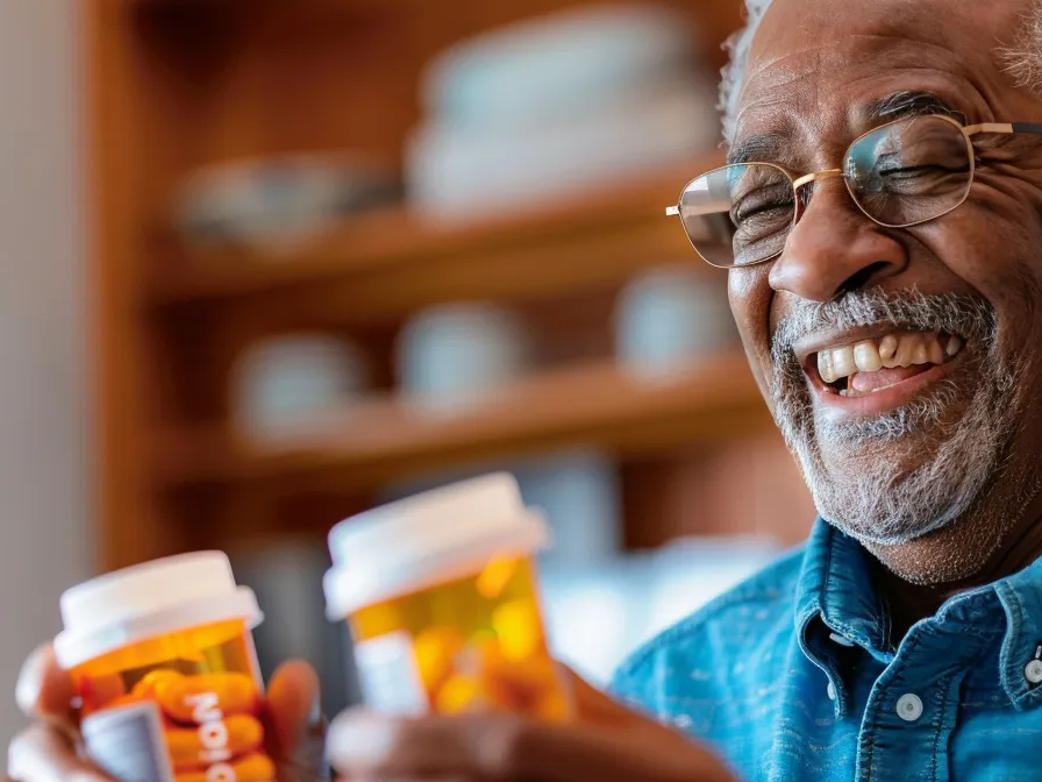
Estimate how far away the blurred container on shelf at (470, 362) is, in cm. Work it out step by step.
Endpoints: (398, 355), (529, 355)
Real size ≈ 17.2 cm
Apparent size = 529 - 398 = 131 px
Focal length ≈ 1920 px
Depth = focal length * real size / apparent size = 1920 * 17.2 / 131 = 252.1 cm
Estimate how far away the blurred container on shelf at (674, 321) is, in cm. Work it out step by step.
Endpoints: (614, 328), (735, 328)
Real size ≈ 14.7 cm
Apparent size = 735 - 614 = 121 px
Depth = focal length * real size / apparent size = 1920 * 14.7 / 121 = 233.3 cm
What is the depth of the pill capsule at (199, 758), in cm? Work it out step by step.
Endpoints: (169, 755), (270, 757)
Real size ≈ 4.6 cm
Apparent size = sqrt((270 - 169)^2 + (757 - 755)^2) = 101 px
Depth = focal length * real size / apparent size = 1920 * 4.6 / 101 = 87.4 cm
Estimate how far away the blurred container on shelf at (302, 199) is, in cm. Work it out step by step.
Endpoints: (176, 210), (402, 188)
Real size ≈ 31.3 cm
Apparent size = sqrt((402 - 176)^2 + (210 - 188)^2) = 227 px
Depth = focal length * real size / apparent size = 1920 * 31.3 / 227 = 264.7 cm
